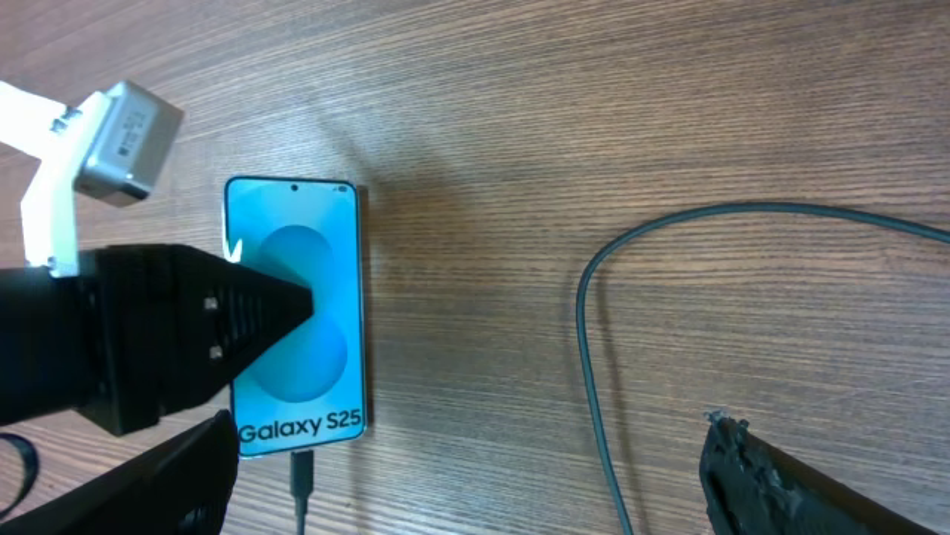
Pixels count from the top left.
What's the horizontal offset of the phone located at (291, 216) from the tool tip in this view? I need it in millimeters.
left 93
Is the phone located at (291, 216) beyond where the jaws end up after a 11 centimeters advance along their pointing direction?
yes
